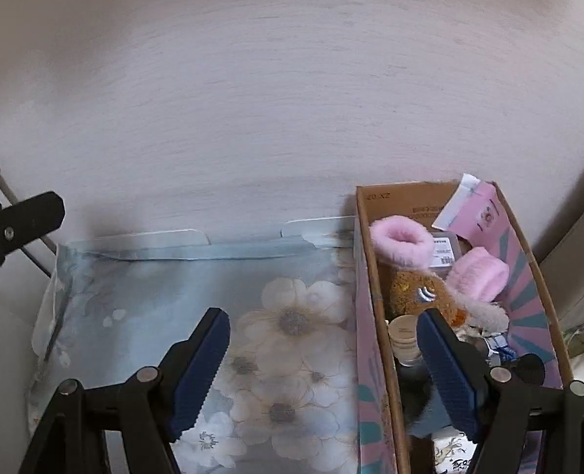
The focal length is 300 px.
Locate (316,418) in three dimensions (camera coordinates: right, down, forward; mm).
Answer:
(19, 167, 241)

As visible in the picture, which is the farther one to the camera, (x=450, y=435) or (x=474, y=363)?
(x=450, y=435)

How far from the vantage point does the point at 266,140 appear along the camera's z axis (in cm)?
26.1

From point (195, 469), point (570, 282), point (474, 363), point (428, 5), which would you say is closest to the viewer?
point (474, 363)

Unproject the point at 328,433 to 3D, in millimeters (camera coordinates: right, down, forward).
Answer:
(29, 179, 231)

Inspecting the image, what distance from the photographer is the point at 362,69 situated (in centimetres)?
20.5

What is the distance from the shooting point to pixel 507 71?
7.20 inches

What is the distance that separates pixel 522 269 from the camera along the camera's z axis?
0.217 metres

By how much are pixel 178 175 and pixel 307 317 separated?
0.197m

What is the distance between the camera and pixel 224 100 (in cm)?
22.9

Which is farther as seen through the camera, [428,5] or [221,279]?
[221,279]

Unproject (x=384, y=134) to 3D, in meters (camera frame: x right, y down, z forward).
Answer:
(0.082, -0.093, 0.253)

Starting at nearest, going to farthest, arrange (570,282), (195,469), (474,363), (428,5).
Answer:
1. (474,363)
2. (428,5)
3. (195,469)
4. (570,282)

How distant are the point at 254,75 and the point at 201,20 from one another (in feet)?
0.210

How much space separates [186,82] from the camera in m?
0.214

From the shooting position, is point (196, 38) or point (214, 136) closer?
point (196, 38)

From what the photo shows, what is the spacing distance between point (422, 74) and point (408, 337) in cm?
21.3

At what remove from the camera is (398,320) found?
0.752 ft

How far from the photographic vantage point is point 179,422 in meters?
0.070

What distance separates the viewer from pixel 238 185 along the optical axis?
0.994 feet

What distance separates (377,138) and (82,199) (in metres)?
0.351

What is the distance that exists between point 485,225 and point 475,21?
0.701 ft

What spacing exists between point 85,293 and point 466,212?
50.6 centimetres
